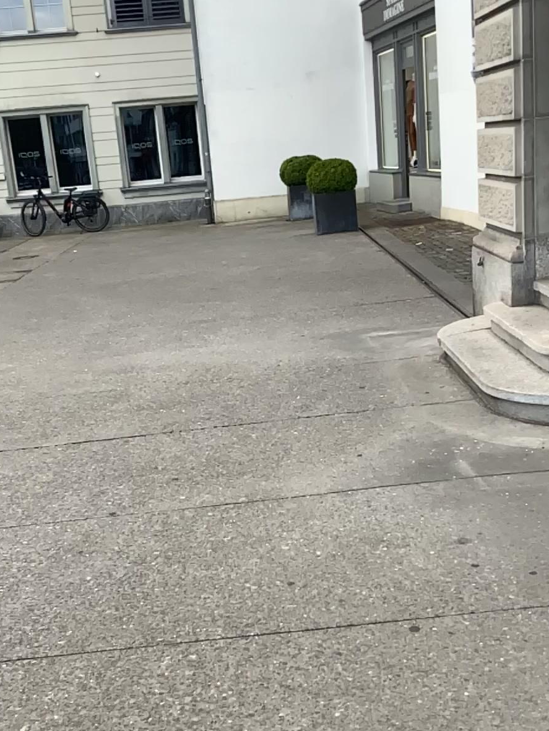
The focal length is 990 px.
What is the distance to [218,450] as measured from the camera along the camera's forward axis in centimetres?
472

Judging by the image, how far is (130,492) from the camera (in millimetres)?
4285

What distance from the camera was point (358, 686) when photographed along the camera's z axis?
2620 mm

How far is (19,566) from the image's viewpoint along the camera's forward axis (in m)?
3.65

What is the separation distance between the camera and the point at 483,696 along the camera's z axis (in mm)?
2507

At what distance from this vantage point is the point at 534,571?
319 cm

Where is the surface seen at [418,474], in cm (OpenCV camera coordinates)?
(61, 46, 417)

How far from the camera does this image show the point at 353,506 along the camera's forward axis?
3879 mm

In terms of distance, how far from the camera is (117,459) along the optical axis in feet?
15.6

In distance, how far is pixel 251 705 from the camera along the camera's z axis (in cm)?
258
